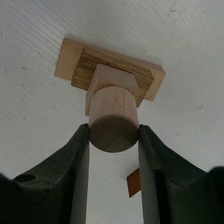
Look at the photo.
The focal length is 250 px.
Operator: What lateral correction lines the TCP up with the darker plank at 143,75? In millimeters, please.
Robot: right: 21
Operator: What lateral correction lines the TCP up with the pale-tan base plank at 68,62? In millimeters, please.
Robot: left: 40
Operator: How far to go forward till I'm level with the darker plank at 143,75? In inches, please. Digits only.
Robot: 2
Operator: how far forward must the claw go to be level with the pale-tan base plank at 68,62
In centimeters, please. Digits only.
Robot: 7
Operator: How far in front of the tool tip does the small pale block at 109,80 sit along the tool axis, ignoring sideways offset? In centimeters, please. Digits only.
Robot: 3
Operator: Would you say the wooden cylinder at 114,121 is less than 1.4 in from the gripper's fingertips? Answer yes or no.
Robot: yes
